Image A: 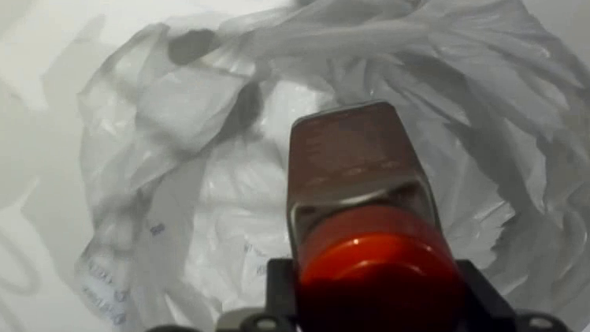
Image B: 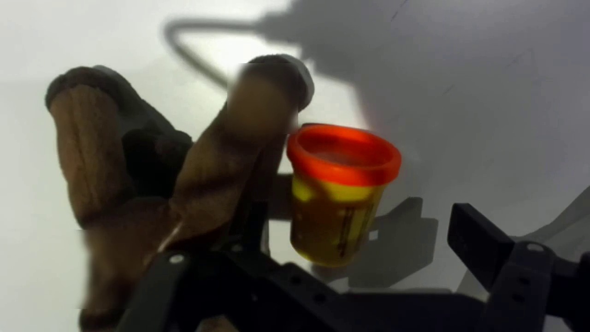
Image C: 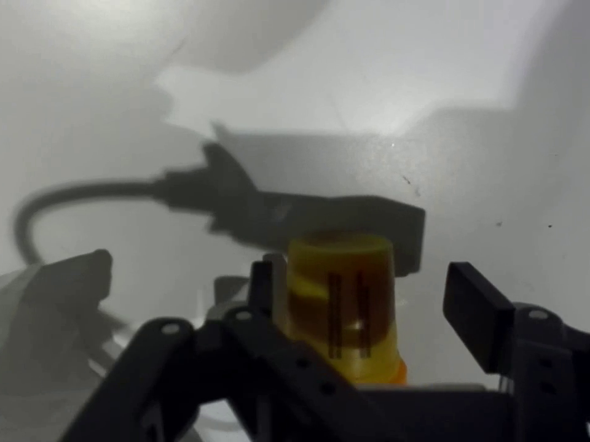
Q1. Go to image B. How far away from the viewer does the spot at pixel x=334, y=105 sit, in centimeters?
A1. 17.7 cm

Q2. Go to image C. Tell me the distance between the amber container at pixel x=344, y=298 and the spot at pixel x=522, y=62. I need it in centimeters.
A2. 11.4 cm

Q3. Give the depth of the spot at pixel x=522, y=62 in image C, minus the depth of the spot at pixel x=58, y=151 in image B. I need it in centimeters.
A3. 3.6 cm

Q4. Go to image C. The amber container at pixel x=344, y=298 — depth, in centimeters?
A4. 15.6 cm

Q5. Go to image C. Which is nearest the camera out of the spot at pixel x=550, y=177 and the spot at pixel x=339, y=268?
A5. The spot at pixel x=339, y=268

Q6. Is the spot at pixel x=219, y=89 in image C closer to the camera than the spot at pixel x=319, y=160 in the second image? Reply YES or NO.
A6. NO

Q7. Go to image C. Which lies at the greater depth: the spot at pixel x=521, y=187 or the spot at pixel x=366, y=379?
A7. The spot at pixel x=521, y=187

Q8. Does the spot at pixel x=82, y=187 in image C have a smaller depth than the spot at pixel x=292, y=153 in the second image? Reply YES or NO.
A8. NO

